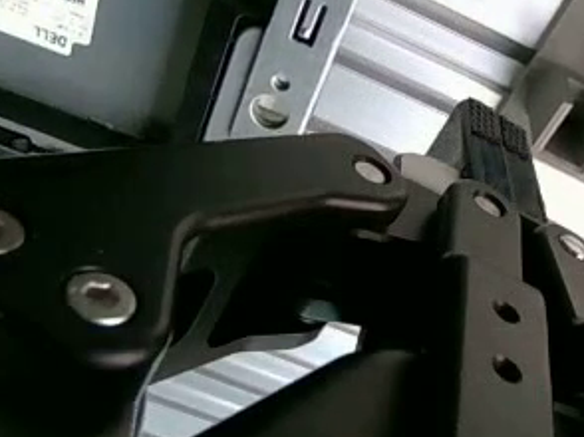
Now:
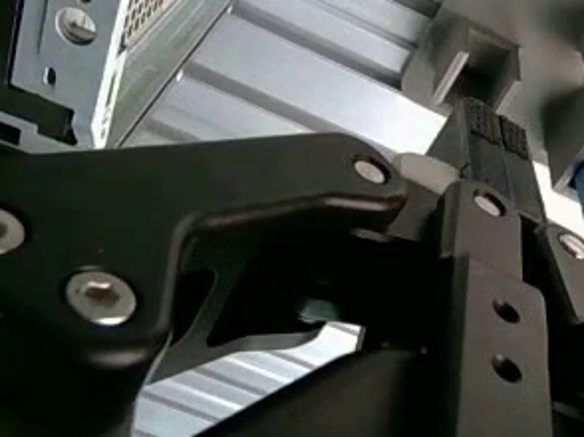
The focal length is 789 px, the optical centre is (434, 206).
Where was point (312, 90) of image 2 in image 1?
[405, 132]
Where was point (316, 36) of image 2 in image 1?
[412, 81]
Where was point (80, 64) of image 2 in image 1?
hidden
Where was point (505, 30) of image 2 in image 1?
out of view
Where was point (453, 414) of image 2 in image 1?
on the gripper
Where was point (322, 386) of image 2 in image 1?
on the gripper
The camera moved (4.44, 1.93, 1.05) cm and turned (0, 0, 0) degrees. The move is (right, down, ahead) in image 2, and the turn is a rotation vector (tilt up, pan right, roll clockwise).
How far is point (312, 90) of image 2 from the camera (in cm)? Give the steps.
Same point in image 1: (405, 132)
Lens distortion: small
Corrected for the turn = (405, 132) rotated by (0, 0, 0) degrees = (405, 132)
Shift in x = 405 − 312 = 93 px
Pixels from centre = 405 − 434 = -29 px
Depth = (focal length × move right − pixels from centre × move ahead) / shift = (789 × 4.44 − (-29) × 1.05) / 93 = (3503.16 − (-30.45)) / 93 = 3533.61 / 93 = 38.0 cm
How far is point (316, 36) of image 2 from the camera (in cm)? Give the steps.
Same point in image 1: (412, 81)
Lens distortion: small
Corrected for the turn = (412, 81) rotated by (0, 0, 0) degrees = (412, 81)
Shift in x = 412 − 316 = 96 px
Pixels from centre = 412 − 434 = -22 px
Depth = (focal length × move right − pixels from centre × move ahead) / shift = (789 × 4.44 − (-22) × 1.05) / 96 = (3503.16 − (-23.1)) / 96 = 3526.26 / 96 = 36.7 cm
